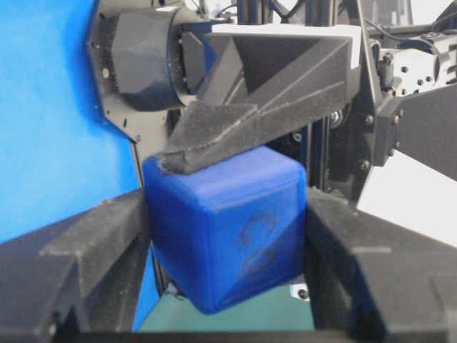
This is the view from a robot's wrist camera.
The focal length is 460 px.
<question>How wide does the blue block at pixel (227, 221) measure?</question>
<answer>About 4.7 cm.</answer>
